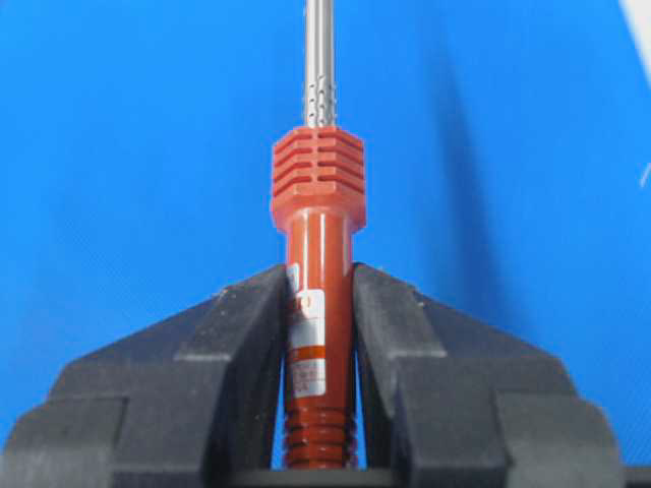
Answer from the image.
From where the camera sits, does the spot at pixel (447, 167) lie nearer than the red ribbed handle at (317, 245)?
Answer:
no
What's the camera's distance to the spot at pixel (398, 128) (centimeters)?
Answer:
The camera is separated from the spot at pixel (398, 128) by 24.6 cm.
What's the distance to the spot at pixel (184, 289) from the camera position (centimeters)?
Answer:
The spot at pixel (184, 289) is at a depth of 22.0 cm.
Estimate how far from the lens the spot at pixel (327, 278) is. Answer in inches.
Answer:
The spot at pixel (327, 278) appears at a camera distance of 5.9 in.
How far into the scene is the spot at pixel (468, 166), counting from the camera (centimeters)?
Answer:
The spot at pixel (468, 166) appears at a camera distance of 23.4 cm.
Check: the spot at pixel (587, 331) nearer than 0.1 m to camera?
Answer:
no
